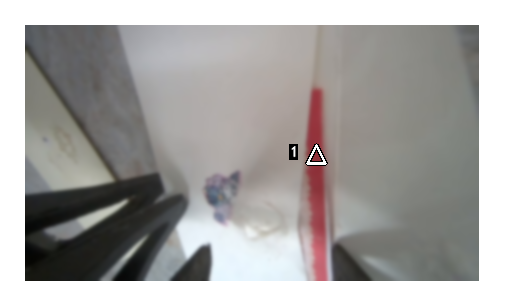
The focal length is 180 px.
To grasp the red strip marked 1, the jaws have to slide right.
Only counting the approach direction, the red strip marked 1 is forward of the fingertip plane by 1.2 cm.
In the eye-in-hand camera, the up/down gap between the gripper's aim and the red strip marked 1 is 5.1 cm up.
